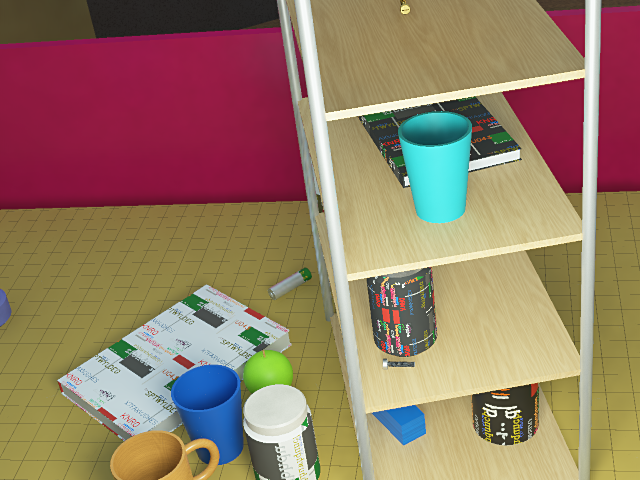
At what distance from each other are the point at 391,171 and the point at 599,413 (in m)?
0.387

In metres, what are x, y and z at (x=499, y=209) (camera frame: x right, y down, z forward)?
(0.167, -0.028, 0.992)

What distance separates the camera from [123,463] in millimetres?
1150

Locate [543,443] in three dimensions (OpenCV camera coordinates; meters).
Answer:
(0.246, 0.224, 1.174)

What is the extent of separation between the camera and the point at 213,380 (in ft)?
4.026

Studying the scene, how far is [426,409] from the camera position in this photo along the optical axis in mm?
1241

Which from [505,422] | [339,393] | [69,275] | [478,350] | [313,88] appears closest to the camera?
[313,88]

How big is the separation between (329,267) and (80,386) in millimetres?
358

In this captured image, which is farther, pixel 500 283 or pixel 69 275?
pixel 69 275

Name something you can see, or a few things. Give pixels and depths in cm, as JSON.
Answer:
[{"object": "mug", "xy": [160, 457], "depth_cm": 117.5}, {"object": "battery", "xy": [289, 283], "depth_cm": 146.8}]

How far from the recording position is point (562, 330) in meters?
1.083

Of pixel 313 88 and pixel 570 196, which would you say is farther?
pixel 570 196

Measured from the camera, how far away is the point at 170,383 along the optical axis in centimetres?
131.0

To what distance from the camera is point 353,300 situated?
45.98 inches

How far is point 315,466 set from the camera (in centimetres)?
116.0

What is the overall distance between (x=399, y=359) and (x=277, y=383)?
238 mm

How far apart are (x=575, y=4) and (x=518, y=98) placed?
2.487 meters

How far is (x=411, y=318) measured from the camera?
1.045 metres
